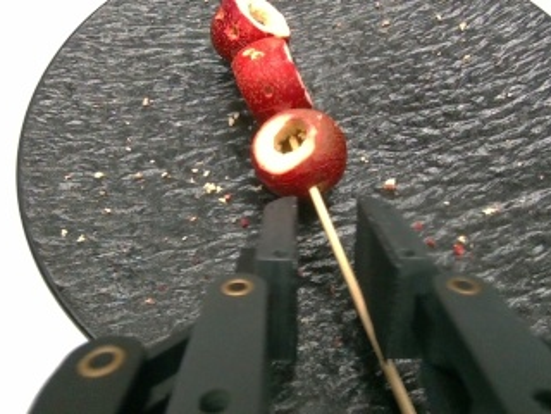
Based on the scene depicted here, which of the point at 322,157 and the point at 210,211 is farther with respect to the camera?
the point at 210,211

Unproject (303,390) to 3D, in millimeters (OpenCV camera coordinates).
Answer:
(7, 45, 92)

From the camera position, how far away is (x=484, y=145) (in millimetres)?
135

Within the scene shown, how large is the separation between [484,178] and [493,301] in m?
0.08

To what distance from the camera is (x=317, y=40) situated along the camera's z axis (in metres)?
0.16

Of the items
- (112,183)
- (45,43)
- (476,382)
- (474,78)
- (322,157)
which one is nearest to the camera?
(476,382)

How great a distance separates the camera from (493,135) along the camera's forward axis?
0.449 ft

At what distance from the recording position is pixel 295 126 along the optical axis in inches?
4.57

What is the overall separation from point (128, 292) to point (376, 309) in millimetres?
68

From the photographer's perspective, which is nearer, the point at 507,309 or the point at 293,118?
the point at 507,309

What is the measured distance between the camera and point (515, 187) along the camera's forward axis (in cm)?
12.4

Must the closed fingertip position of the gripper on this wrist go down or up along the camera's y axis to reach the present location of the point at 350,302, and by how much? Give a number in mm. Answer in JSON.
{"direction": "down", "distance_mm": 20}

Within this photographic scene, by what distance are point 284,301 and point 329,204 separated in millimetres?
62

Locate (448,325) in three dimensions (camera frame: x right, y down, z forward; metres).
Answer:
(0.028, 0.019, 0.060)

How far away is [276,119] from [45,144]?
3.05 inches

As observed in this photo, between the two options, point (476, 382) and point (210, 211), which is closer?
point (476, 382)

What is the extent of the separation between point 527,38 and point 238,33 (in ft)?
0.39

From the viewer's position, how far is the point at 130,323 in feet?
0.33

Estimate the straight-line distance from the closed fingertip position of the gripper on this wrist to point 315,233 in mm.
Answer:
4

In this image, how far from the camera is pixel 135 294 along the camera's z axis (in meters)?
0.11

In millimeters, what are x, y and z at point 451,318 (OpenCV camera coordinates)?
(29, 18, 59)

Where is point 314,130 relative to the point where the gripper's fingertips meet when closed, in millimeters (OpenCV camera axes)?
(-2, -31, 0)

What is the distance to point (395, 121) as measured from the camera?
145 millimetres

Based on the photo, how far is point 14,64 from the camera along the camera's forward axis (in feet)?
0.58

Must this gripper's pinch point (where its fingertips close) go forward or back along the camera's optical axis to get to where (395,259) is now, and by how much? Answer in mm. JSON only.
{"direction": "back", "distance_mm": 40}

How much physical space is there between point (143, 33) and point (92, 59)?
0.081 ft

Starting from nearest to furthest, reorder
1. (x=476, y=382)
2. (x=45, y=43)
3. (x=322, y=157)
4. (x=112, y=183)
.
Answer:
(x=476, y=382) → (x=322, y=157) → (x=112, y=183) → (x=45, y=43)
